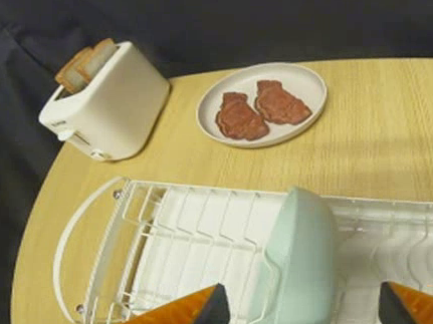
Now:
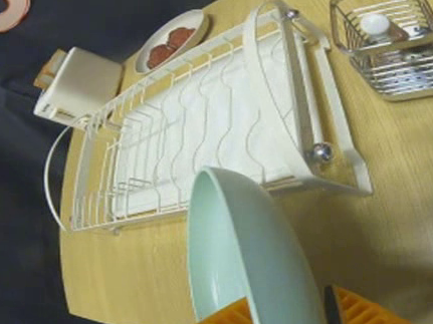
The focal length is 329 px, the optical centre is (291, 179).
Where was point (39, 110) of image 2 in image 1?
[52, 120]
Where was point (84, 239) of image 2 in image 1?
[69, 306]
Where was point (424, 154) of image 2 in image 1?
out of view
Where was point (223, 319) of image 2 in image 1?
on the gripper
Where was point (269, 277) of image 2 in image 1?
moved
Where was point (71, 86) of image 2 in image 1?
[103, 106]
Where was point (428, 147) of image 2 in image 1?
out of view
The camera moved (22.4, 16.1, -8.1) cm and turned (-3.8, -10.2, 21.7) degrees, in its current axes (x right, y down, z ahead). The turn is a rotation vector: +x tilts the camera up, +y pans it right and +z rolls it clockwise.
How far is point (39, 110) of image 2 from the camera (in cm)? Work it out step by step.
Same point in image 1: (52, 120)
Lens distortion: too large to triangulate
Estimated depth: about 53.4 cm
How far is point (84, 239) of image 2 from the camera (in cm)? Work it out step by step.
Same point in image 1: (69, 306)
Lens distortion: too large to triangulate
Estimated depth: about 52.3 cm
